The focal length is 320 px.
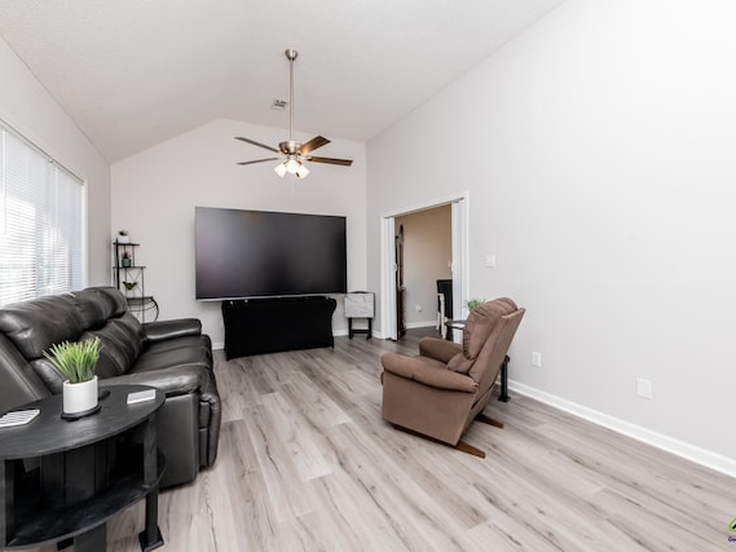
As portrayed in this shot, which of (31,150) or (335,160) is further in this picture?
(335,160)

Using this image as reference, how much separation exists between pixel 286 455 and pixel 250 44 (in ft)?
12.3

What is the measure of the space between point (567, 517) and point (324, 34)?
4.05m

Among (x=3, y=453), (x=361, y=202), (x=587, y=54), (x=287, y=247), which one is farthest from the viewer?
(x=361, y=202)

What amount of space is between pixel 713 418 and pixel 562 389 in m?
0.92

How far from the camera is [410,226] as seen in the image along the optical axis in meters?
6.51

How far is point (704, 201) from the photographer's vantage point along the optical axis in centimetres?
214

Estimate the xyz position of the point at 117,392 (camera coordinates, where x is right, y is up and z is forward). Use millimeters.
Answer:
(-1224, -565, 1521)

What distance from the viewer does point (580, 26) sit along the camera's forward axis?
2.71 meters

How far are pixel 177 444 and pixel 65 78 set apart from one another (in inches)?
111

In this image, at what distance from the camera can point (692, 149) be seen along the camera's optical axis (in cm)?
218

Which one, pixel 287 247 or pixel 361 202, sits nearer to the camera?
pixel 287 247

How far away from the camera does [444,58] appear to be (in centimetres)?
350

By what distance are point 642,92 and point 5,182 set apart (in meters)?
4.35

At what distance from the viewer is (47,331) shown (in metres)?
1.66

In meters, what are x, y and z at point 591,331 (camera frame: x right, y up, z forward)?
(1.80, -0.45, 2.70)

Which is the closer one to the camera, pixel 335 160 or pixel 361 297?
pixel 335 160

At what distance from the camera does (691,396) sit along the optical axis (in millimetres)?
2197

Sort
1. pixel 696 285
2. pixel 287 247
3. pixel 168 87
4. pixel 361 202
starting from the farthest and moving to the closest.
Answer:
pixel 361 202
pixel 287 247
pixel 168 87
pixel 696 285

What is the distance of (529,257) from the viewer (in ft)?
10.3

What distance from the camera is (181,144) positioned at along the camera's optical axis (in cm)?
459

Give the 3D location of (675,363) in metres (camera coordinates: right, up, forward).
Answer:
(2.05, -0.59, 2.27)

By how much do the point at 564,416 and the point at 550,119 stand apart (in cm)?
256
